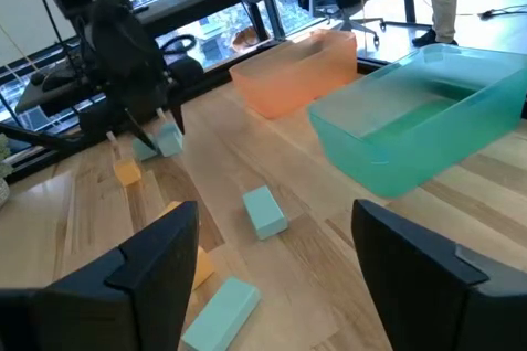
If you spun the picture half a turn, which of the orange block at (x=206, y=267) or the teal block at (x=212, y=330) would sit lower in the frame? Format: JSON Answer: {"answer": "the orange block"}
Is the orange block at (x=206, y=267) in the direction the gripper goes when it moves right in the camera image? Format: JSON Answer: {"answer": "no"}
